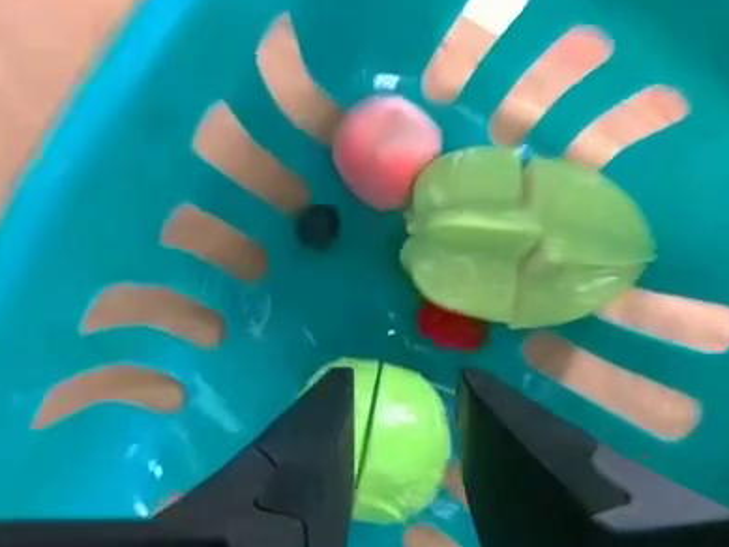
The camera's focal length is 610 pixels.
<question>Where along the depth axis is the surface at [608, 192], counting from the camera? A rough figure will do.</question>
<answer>About 18 centimeters</answer>
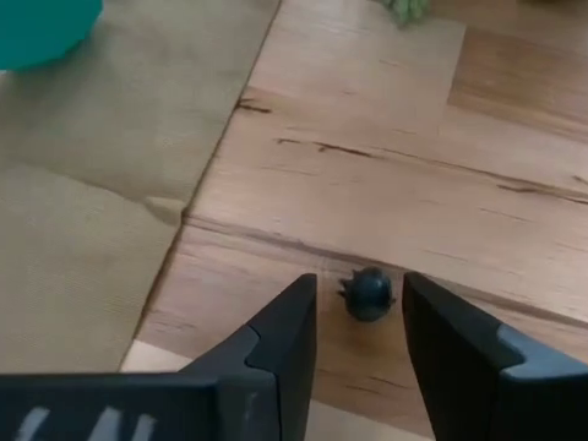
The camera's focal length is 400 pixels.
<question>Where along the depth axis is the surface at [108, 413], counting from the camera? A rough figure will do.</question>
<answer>About 4 centimeters</answer>
